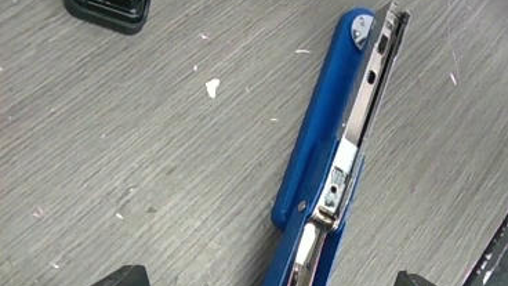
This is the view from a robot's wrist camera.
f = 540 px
[request] How far off are the gripper fingertips from the blue stapler?
[reply] Roughly 11.7 centimeters
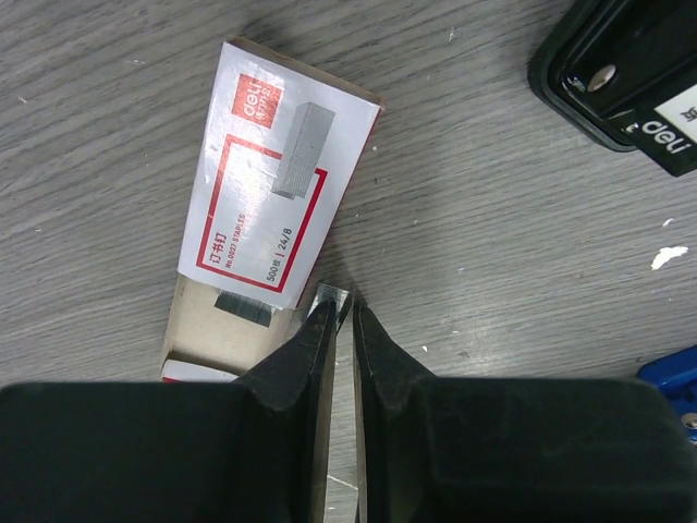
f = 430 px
[request] How far off are the gripper fingertips from the blue stapler?
[reply] Roughly 12.0 centimeters
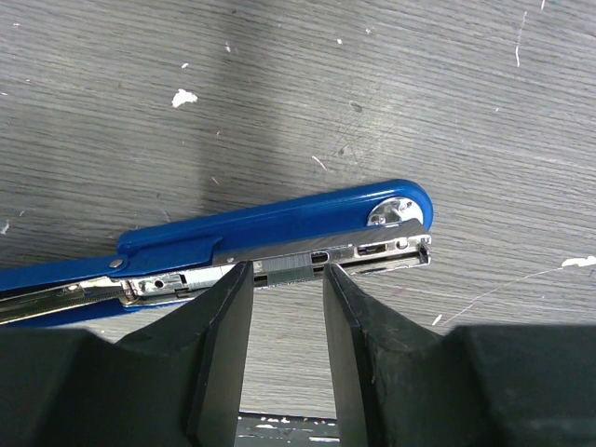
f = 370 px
[request] How far off are the gripper fingertips from the blue stapler?
[reply] Roughly 4.2 centimeters
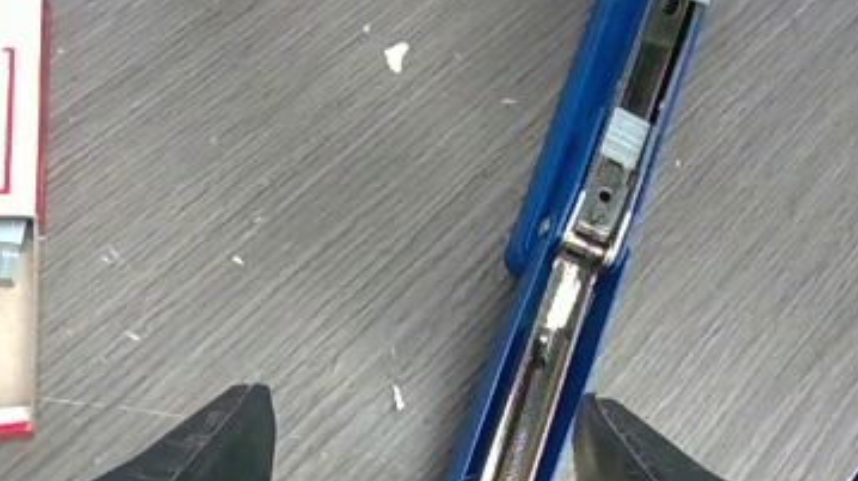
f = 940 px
[request] How far off are the gripper fingertips from the blue stapler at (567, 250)?
[reply] Roughly 11.3 centimeters
